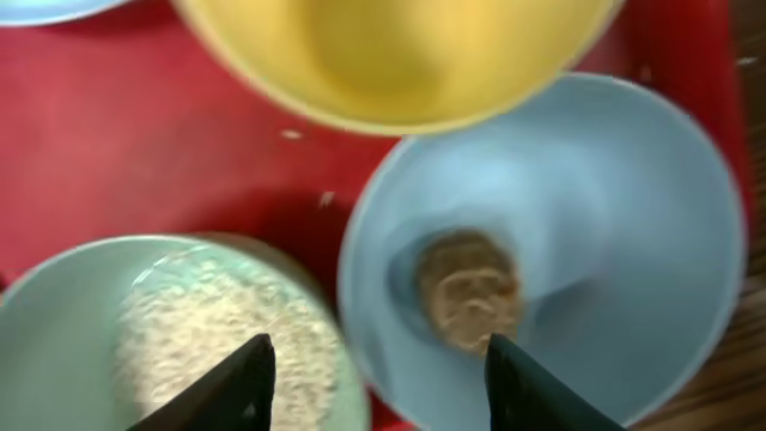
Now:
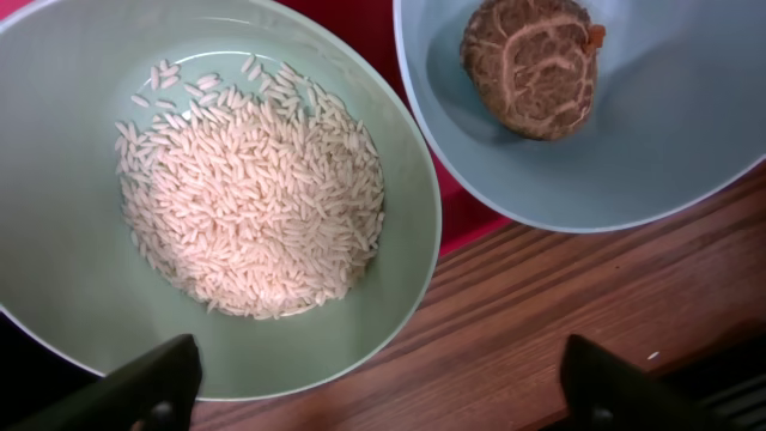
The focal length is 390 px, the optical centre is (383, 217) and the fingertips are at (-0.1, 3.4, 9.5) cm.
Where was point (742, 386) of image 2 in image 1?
out of view
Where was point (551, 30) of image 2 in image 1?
[475, 280]
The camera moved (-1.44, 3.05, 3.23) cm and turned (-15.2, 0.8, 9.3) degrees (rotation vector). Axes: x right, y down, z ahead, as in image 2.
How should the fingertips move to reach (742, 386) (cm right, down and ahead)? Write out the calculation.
Same point in image 1: out of view, so can't triangulate
Estimated depth ~ 21.9 cm
Right of the camera ~ 20.4 cm
Down from the camera ~ 9.6 cm
Offset = (right, down, depth) - fingertips = (20.4, 9.6, 21.9) - (-0.1, 3.4, 9.5) = (20.5, 6.2, 12.4) cm
Is that point where the fingertips would close? no
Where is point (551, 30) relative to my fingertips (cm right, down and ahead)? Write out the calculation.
Same point in image 1: (475, 280)
Lens distortion: small
Without the rotation = (475, 280) rotated by (15.2, -0.8, -9.3) degrees = (470, 161)
Disparity in y = 161 - 30 = 131 px
Pixels from centre = 161 - 217 = -56 px
Depth = (focal length * move down - pixels from centre * move ahead) / disparity = (390 * 3.05 - (-56) * 3.23) / 131 = (1189.5 - (-180.88)) / 131 = 1370.38 / 131 = 10.5 cm
Right of the camera = (x - centre x) * depth / focal length = (551 - 383) * 10.5 / 390 = 4.5 cm
Down from the camera = (y - centre y) * depth / focal length = (30 - 217) * 10.5 / 390 = -5.0 cm
Offset = (right, down, depth) - fingertips = (4.5, -5.0, 10.5) - (-0.1, 3.4, 9.5) = (4.6, -8.4, 1.0) cm
Is that point where the fingertips would close? no
